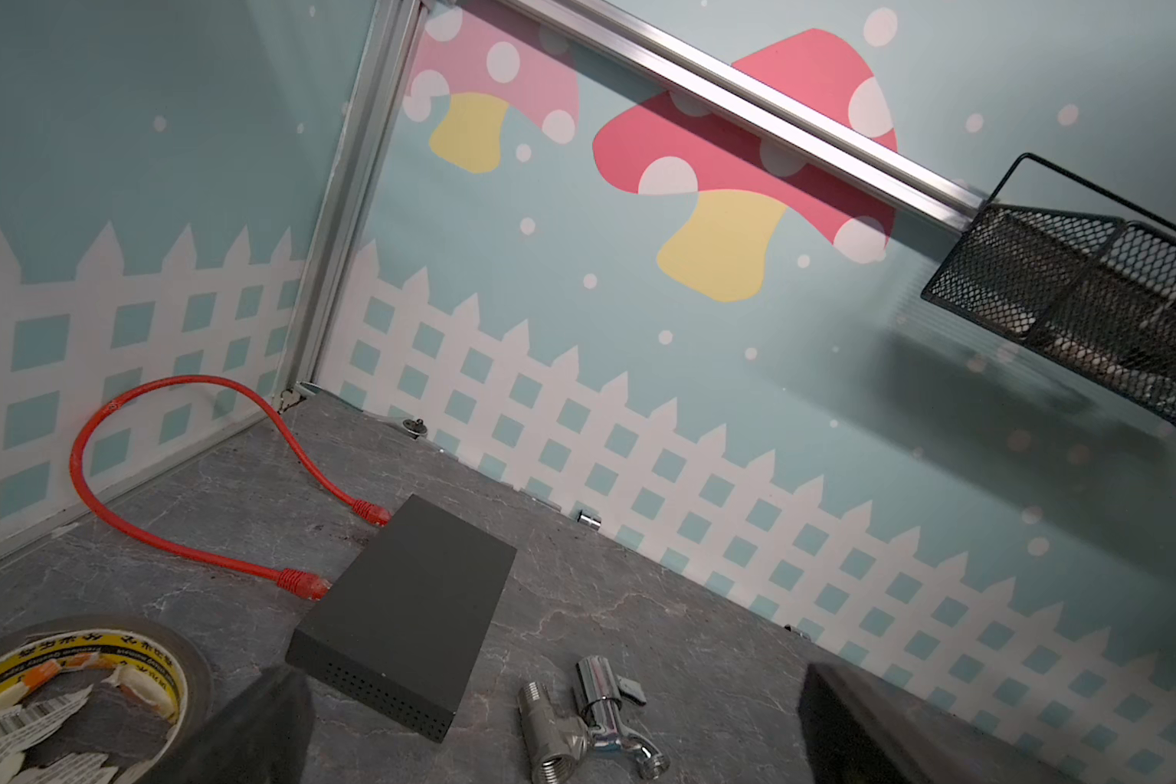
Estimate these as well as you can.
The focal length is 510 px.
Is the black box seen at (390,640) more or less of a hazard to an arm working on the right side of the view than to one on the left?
less
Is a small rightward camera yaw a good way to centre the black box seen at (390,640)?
no
